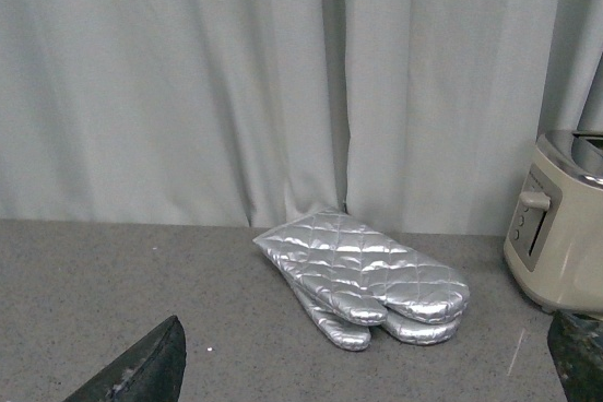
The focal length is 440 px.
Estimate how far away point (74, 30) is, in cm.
54.3
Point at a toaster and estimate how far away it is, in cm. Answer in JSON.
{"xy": [587, 249], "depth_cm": 47.3}
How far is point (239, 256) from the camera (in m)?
0.627
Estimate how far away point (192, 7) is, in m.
0.528
